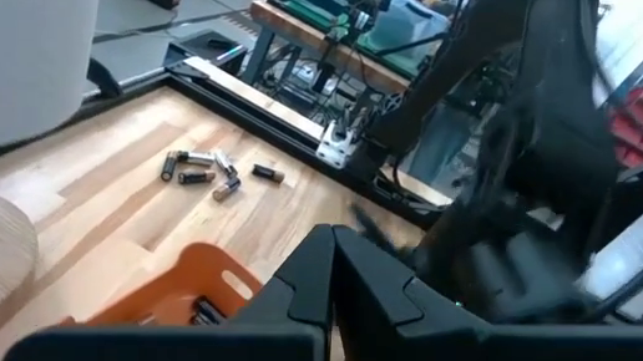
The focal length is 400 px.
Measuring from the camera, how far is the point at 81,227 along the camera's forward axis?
372 mm

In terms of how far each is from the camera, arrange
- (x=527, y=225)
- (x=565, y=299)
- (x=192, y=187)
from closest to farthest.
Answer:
(x=565, y=299)
(x=527, y=225)
(x=192, y=187)

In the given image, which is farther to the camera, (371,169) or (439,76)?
(371,169)

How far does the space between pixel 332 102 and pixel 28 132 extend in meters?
3.025

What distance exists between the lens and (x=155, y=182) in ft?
1.551

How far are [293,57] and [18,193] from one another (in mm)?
2657

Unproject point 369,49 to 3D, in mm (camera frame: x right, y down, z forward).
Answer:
(202, -560, 1724)

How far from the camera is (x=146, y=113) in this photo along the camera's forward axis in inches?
22.74

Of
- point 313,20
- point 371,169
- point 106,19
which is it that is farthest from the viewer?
point 106,19

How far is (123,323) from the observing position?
0.310 metres

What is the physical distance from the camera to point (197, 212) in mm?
466

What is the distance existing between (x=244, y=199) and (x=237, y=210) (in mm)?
29

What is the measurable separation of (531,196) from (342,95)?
315.4 centimetres

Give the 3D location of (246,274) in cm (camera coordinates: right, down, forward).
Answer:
(-6.6, 8.1, 34.8)

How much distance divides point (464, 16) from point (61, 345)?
51.4 centimetres

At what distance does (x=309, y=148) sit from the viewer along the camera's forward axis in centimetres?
70.1

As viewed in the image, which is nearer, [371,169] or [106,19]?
[371,169]

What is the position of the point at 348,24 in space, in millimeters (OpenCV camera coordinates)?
(113, -675, 1738)

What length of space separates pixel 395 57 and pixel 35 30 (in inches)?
68.35

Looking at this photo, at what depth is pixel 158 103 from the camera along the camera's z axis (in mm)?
615

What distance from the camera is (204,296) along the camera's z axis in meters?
0.364

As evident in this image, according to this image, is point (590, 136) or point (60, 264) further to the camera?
point (60, 264)

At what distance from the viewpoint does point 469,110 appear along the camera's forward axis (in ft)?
5.888
